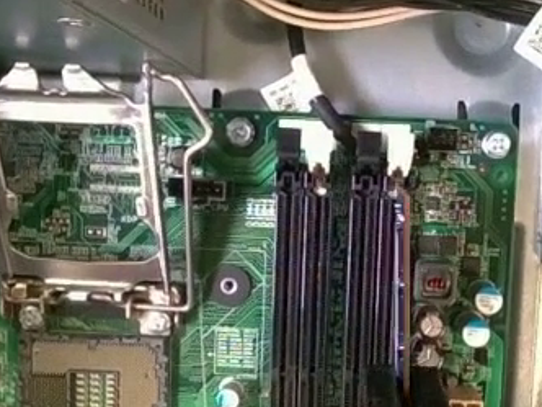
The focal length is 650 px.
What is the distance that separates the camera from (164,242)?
0.574 feet

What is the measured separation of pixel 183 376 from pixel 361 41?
11.0cm

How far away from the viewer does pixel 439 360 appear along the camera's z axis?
17.8cm

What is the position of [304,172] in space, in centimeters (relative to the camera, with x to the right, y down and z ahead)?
(0.9, -0.8, 16.9)

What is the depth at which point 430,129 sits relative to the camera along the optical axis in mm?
176

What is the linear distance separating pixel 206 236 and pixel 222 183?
0.059 feet

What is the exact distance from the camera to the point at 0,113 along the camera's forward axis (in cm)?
16.8

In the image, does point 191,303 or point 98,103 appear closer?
point 98,103

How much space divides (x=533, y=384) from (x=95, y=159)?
0.147 metres

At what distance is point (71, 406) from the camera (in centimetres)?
19.3

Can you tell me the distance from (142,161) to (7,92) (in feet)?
0.114

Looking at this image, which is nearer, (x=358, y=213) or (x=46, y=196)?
(x=358, y=213)

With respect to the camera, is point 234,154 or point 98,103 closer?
point 98,103

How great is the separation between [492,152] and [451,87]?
24 mm

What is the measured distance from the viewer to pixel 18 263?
18.6cm

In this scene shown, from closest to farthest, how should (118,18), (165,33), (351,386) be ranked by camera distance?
(118,18) → (165,33) → (351,386)

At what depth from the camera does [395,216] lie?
0.170 m

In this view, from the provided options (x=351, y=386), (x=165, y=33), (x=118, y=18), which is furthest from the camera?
(x=351, y=386)

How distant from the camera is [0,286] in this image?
18.8cm

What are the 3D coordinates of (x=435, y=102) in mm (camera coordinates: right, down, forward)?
(48, -30, 187)

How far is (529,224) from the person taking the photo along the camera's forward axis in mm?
186

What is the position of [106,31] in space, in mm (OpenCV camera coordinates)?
(-31, -33, 128)
